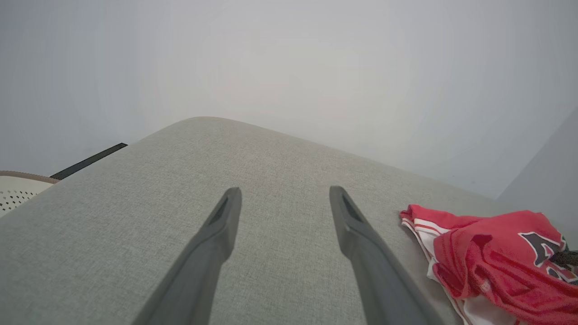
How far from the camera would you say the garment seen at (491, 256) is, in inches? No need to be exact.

8 in.

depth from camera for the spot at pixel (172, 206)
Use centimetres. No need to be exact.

26 cm.

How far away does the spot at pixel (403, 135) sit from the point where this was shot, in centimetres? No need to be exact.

67 cm.

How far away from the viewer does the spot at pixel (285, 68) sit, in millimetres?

643 mm.

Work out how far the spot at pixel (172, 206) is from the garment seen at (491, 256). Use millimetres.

340 mm.

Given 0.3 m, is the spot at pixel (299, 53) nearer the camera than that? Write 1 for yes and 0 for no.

0

